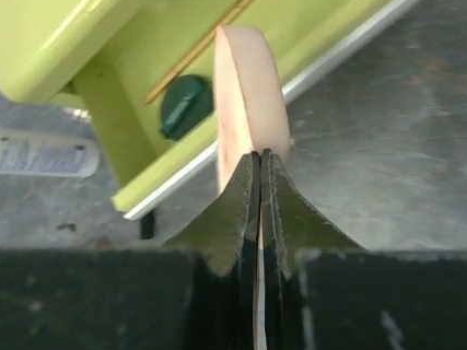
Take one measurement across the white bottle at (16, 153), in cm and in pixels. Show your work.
Real size ~ 4.1 cm
Edges: (15, 173), (18, 130)
Apparent size = sqrt((18 - 15)**2 + (173 - 130)**2) = 43 px
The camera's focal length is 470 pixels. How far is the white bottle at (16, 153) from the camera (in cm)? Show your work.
Depth = focal length * real size / apparent size = 470 * 4.1 / 43 = 44.8 cm
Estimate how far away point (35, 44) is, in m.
0.31
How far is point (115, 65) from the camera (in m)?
0.40
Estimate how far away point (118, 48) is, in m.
0.40
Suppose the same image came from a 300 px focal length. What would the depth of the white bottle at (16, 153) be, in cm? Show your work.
Depth = focal length * real size / apparent size = 300 * 4.1 / 43 = 28.6 cm
